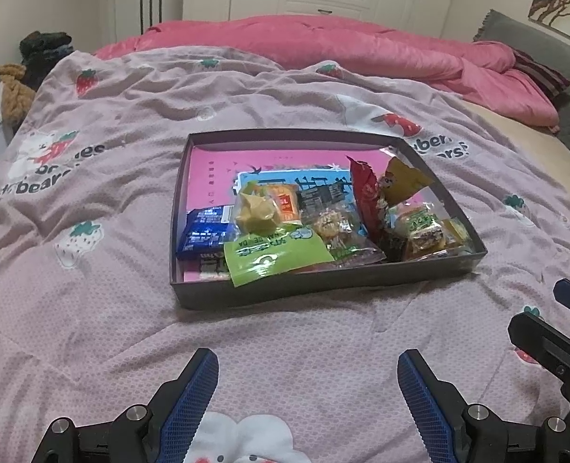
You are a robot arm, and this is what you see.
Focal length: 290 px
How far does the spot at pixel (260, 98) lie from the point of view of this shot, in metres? 0.468 metres
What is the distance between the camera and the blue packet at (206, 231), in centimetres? 24.0 centimetres
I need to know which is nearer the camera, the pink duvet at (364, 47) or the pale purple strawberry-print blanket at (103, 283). the pale purple strawberry-print blanket
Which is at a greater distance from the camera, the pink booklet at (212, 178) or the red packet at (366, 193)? the pink booklet
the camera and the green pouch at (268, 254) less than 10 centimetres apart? no
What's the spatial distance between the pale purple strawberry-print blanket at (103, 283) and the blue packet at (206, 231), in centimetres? 10.2 centimetres
